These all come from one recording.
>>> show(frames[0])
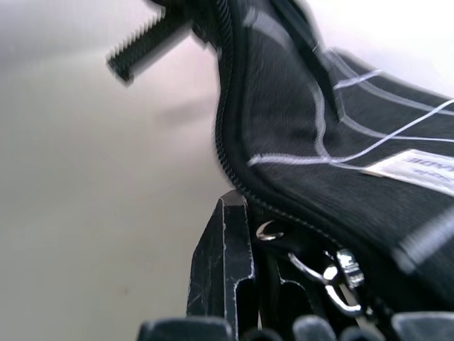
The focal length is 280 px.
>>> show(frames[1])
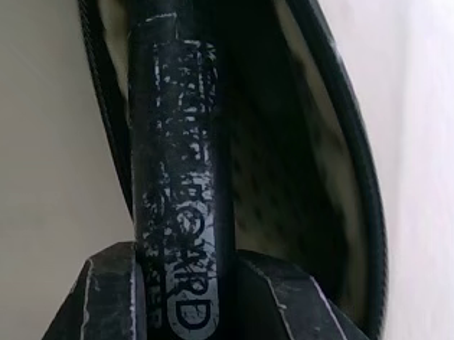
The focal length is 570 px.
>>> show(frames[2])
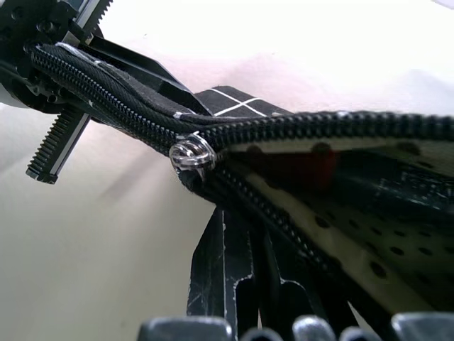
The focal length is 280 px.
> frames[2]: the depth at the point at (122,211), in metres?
0.172 m
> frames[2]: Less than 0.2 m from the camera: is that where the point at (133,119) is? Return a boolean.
True
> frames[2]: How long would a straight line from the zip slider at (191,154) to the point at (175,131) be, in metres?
0.009 m
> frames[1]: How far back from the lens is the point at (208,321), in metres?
0.086 m
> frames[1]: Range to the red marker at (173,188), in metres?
0.094 m
